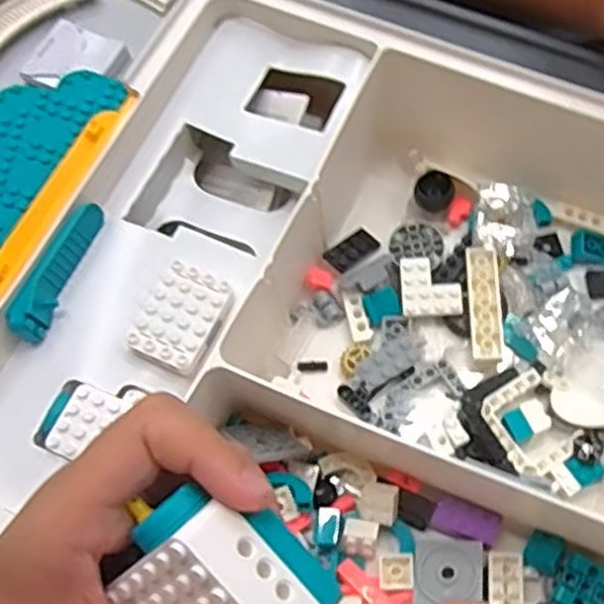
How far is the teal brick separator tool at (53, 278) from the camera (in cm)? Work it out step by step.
Opposite edges: (87, 203), (17, 339)
Physical size parallel to the image plane: about 7.1 cm
Size in the image = sqrt((87 - 17)^2 + (339 - 203)^2) = 153 px
Focal length: about 730 px
Depth = focal length * physical size / size in the image = 730 * 7.1 / 153 = 33.9 cm
